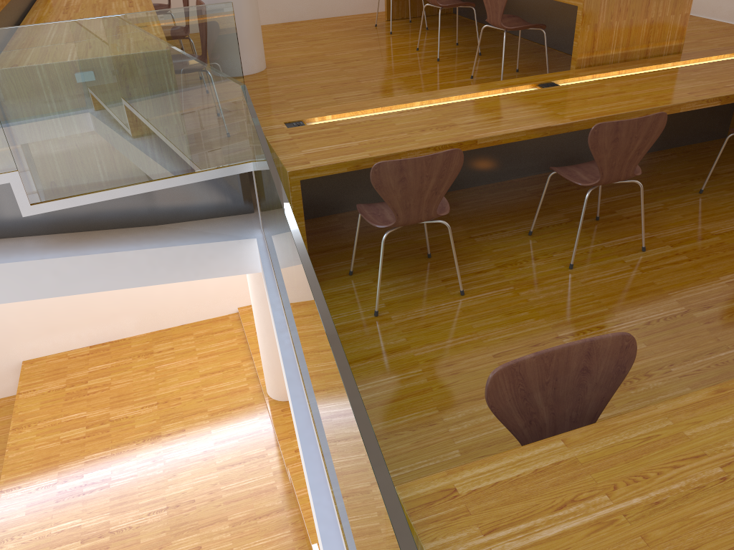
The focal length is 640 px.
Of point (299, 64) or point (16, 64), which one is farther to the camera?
point (299, 64)

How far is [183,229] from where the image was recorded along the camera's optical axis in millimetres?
3515

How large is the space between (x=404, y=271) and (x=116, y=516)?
4.03 metres

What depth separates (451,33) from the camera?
5731 mm

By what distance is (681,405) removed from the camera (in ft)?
4.50

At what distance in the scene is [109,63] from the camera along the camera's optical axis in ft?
9.28

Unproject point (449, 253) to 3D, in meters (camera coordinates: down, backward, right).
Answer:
(-0.10, -3.15, 0.41)

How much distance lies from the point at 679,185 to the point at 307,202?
2.16 meters

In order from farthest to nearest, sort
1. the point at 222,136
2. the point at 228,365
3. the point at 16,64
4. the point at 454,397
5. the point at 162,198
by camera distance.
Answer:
the point at 228,365 > the point at 162,198 > the point at 222,136 > the point at 16,64 > the point at 454,397

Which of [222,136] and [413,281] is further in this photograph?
[222,136]

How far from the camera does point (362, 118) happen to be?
3.11 metres

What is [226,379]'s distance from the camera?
6995 mm

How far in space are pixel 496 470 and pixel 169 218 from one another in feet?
9.01

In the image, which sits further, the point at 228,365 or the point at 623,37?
the point at 228,365

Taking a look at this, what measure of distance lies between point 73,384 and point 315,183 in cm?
496

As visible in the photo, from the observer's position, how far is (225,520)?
5435 millimetres

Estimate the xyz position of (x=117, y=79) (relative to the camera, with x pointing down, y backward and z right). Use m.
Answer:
(-0.88, -2.87, -1.13)

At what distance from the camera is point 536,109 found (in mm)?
3102

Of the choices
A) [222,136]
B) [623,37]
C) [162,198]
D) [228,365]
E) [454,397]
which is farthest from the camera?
[228,365]

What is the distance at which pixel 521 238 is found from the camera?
3.25 m

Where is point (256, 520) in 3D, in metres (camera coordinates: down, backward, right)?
(2.10, -5.43, -0.95)

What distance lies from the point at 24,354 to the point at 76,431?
1578 mm

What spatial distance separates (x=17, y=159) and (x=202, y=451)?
3938 mm
